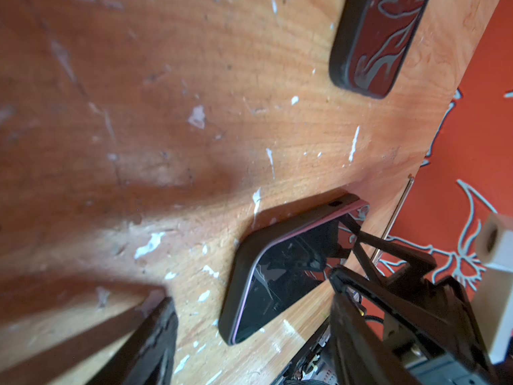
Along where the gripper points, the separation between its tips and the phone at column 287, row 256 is 3.8 centimeters.
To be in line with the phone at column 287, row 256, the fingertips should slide 2.4 centimeters to the right.
